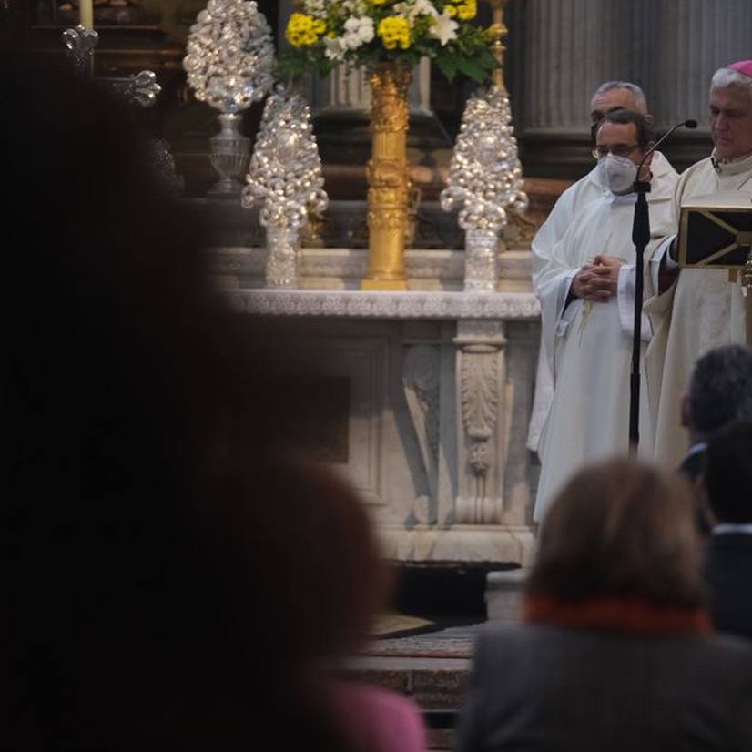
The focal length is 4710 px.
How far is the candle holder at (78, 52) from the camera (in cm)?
1459.4
